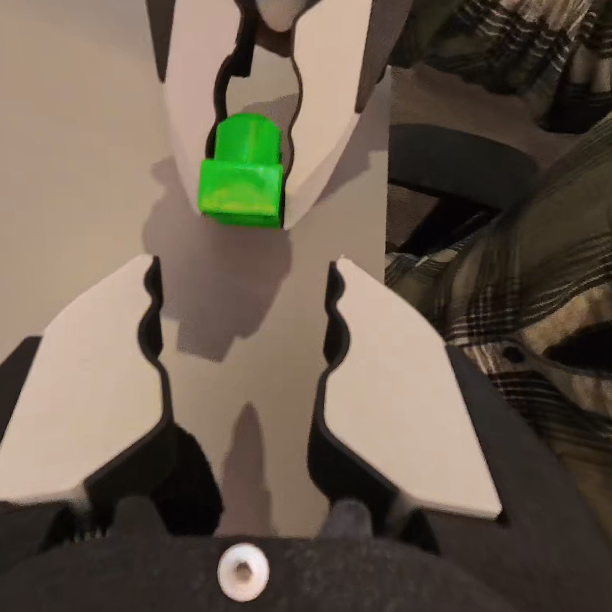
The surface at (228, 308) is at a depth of 0.284 metres.
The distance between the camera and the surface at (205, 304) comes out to 0.278 metres.
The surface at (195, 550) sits 0.051 metres from the camera.
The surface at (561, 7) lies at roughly 0.318 metres from the camera.
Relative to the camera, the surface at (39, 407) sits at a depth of 0.068 metres.
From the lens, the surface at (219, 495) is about 0.252 metres away.
